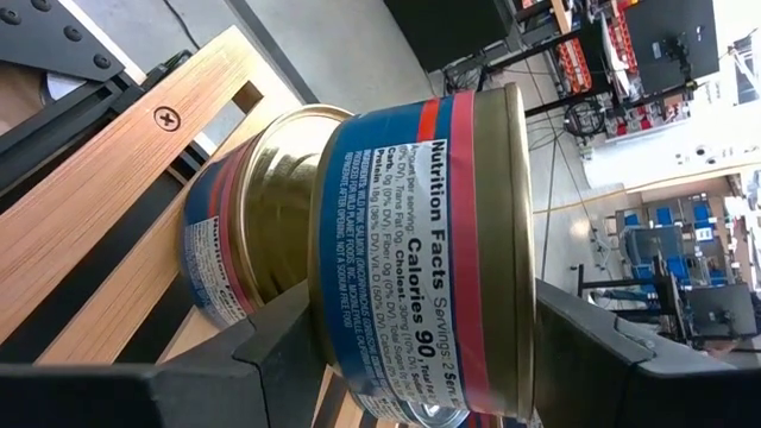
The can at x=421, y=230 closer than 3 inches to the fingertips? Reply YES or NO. YES
